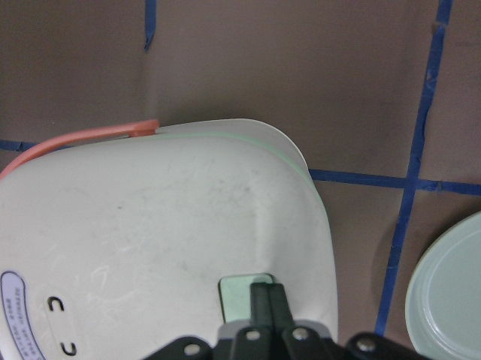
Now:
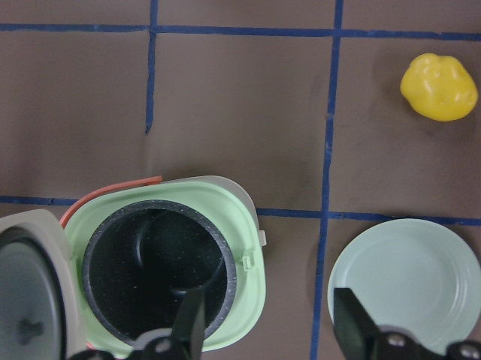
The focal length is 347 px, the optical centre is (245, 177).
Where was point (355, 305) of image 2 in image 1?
on the gripper
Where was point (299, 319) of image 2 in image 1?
[356, 322]
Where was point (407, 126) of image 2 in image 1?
out of view
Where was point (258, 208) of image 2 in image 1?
[311, 170]
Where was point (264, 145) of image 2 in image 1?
[328, 73]
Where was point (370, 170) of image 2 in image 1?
out of view
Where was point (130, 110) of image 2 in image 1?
[122, 12]
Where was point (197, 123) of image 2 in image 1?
[223, 34]
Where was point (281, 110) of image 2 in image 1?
[360, 14]
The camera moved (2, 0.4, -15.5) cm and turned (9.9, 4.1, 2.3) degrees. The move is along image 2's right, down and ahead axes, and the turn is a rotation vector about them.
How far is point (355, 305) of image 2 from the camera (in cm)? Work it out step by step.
In image 1: it moves with the camera, so can't triangulate
Depth ~ 13.6 cm
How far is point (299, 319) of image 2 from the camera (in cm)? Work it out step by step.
In image 1: (356, 322)
Lens distortion: small
With the camera's turn undone = (356, 322) rotated by (-9.9, -4.1, -2.3) degrees = (345, 390)
Parallax in y = 390 - 319 = 71 px
Pixels from centre = 390 - 177 = 213 px
Depth = (focal length * move down - pixels from centre * move ahead) / parallax = (347 * 0.4 - 213 * (-15.5)) / 71 = (138.8 - (-3301.5)) / 71 = 3440.3 / 71 = 48.5 cm
